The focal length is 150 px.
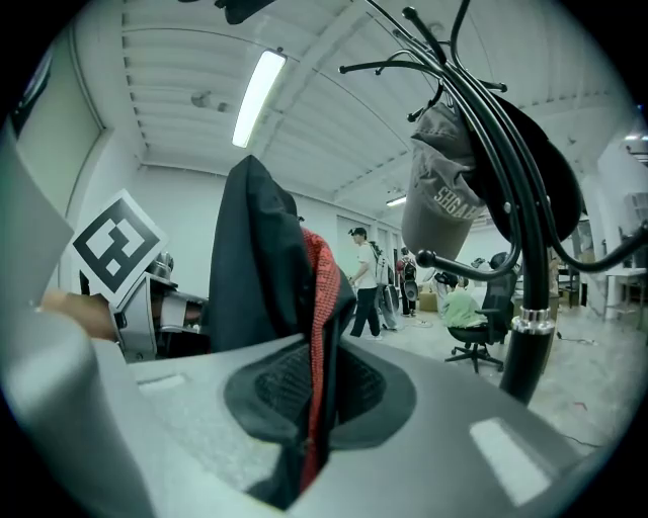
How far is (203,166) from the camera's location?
77.07 inches

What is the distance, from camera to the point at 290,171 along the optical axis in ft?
8.39

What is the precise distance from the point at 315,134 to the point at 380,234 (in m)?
3.27

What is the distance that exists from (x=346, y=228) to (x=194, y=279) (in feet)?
11.37

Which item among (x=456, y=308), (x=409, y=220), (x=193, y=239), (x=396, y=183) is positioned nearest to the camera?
(x=409, y=220)

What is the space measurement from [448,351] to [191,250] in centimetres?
402.4

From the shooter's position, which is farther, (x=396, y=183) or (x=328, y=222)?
(x=328, y=222)

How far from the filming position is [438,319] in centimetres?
268.1

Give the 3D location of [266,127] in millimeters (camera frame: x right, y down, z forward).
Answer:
(-690, -1534, 1405)

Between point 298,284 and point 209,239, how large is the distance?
9.428ft

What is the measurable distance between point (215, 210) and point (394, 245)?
15.073 feet

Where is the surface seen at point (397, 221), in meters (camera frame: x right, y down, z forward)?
(2.170, -1.130, 4.301)

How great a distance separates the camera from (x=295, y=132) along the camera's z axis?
66.62 inches

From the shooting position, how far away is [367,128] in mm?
1645

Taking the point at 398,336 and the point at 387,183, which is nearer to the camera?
the point at 398,336

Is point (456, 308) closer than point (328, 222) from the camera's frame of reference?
Yes

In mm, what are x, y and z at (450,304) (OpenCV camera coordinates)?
(1391, 511, 1393)

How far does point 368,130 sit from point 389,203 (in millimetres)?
1751

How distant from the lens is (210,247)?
2207 millimetres

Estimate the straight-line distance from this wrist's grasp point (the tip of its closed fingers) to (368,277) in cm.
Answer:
210.6

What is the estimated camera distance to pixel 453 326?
125.5cm

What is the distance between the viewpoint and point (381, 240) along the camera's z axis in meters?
4.33

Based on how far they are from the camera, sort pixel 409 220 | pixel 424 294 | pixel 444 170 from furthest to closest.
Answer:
pixel 424 294, pixel 409 220, pixel 444 170

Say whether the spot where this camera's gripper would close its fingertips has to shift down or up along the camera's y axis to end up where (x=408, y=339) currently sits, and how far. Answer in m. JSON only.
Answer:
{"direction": "down", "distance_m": 1.209}

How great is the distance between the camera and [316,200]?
3.37 meters

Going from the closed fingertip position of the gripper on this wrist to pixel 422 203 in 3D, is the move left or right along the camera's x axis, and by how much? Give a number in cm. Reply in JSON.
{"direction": "right", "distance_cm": 15.3}

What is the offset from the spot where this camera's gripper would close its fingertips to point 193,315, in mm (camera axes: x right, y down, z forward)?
(-119, 1, 8)
